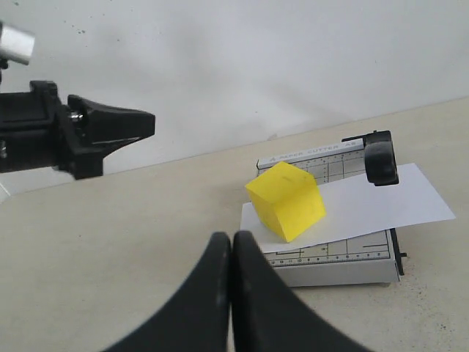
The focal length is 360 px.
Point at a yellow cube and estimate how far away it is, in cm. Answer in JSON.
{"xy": [286, 199], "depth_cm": 39.2}
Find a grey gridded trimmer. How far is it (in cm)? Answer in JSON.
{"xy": [329, 265], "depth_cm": 36.9}
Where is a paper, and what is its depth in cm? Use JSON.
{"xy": [374, 201], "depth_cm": 41.7}
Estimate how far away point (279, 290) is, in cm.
8.2
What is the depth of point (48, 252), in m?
0.702
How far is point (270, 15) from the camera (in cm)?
59.4
